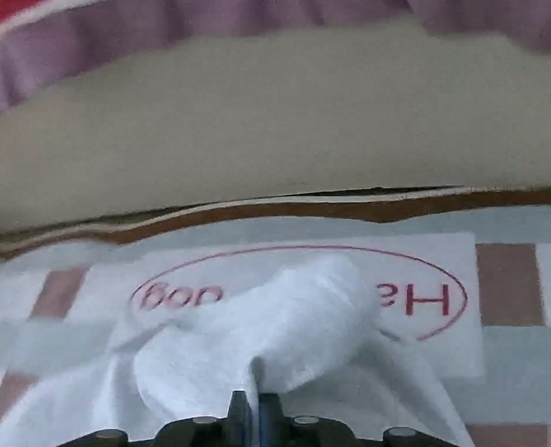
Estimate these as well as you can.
how far away is point [350, 219] from the camera in this shot
No need to be exact. Write numbers in words.
Answer:
thirty-one centimetres
The red oval logo seen at [429, 301] is how far from point [1, 40]? No need to be exact. Write numbers in words.
Answer:
forty centimetres
What's the 3D distance point [267, 234] to point [75, 67]? No need to be exact. Write numbers in words.
Answer:
twenty centimetres
At what distance from the camera does the red oval logo seen at [429, 301] appear? No need to be exact. Write numbers in words.
Answer:
twenty-five centimetres
